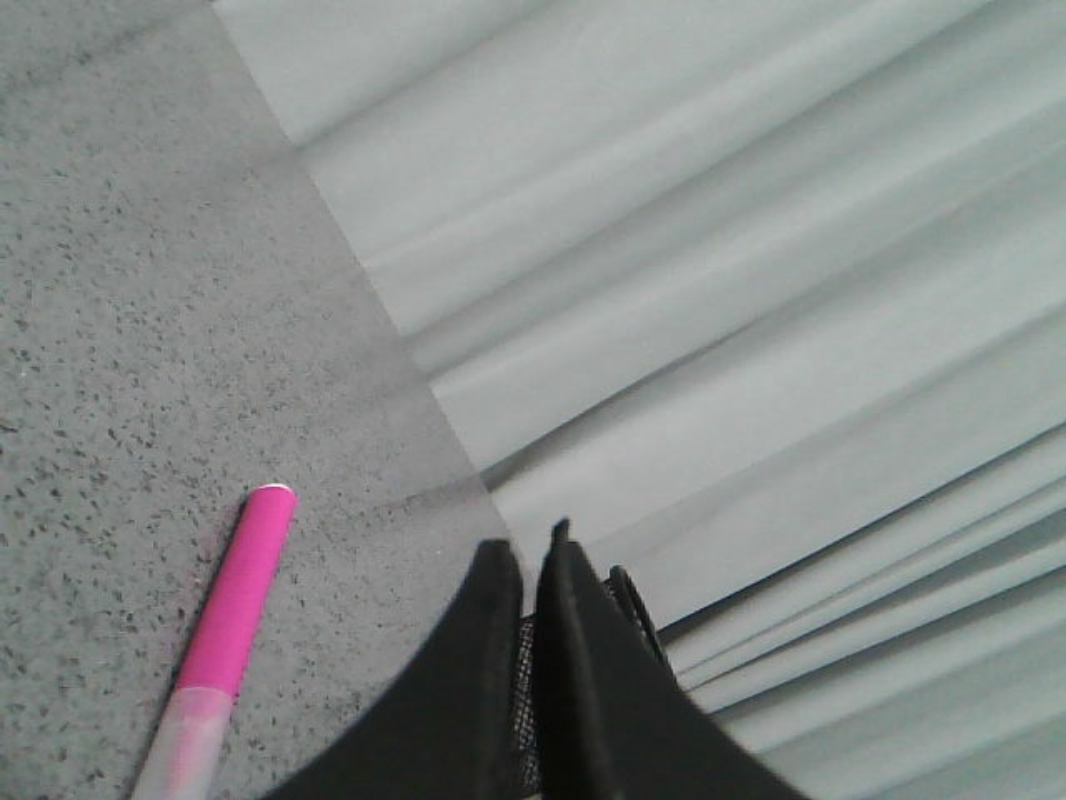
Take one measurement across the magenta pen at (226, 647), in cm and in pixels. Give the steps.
Real span ≈ 1.6 cm
Edge pixels: (192, 636), (249, 656)
Span in pixels = √((249 - 192)² + (656 - 636)²) = 60 px
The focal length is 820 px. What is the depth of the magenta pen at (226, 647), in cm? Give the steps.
Depth = focal length · real span / span in pixels = 820 · 1.6 / 60 = 21.9 cm
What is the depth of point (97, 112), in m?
0.316
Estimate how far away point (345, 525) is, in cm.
36.4
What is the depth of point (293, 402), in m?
0.370
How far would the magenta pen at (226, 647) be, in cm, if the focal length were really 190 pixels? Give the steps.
Depth = focal length · real span / span in pixels = 190 · 1.6 / 60 = 5.1 cm
